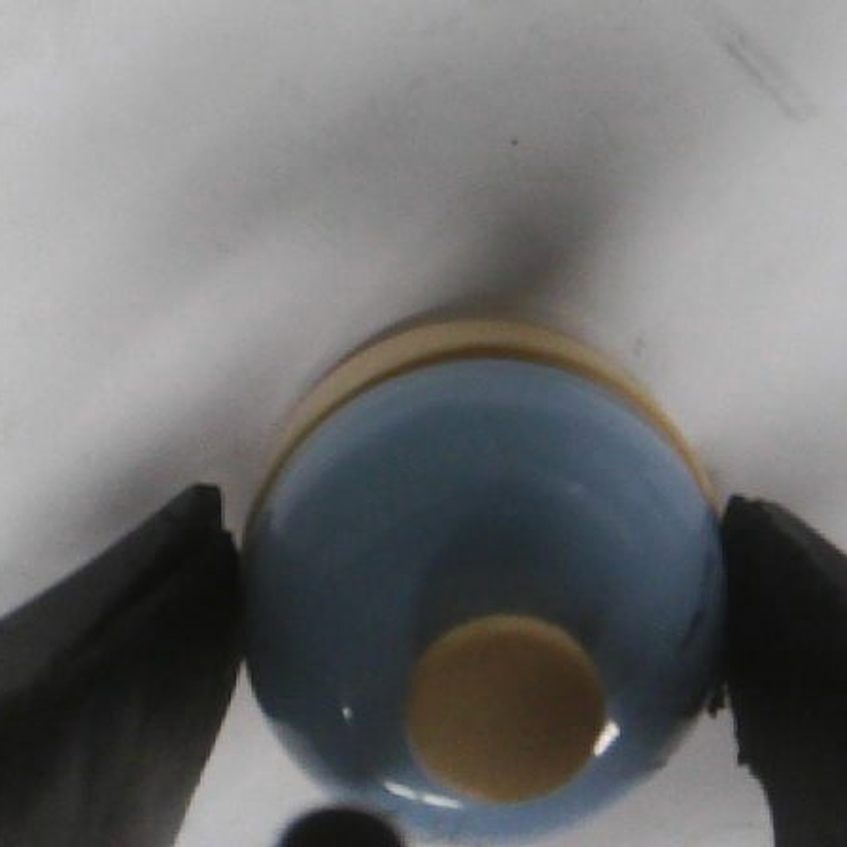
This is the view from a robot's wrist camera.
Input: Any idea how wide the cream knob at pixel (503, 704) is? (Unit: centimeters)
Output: 2.0 cm
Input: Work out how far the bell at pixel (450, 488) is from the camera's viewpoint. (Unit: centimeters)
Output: 9.8 cm
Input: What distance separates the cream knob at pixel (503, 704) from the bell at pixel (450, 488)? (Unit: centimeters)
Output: 2.2 cm
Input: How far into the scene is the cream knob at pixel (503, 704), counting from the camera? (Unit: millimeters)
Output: 93 mm
